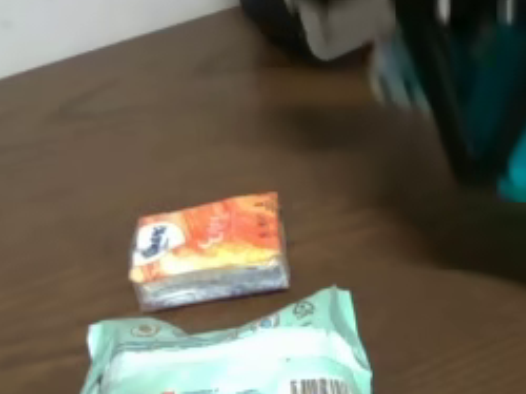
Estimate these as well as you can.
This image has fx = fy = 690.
Query: Please estimate the real-world length of the orange-red chocolate bar wrapper, taking its longest visible dimension. (in cm) Reply in plain English.
Result: Measured end to end, the orange-red chocolate bar wrapper is approximately 7.4 centimeters.
Query: Does a 11 centimeters opening suffice to grasp the orange-red chocolate bar wrapper across its width?
Result: Yes
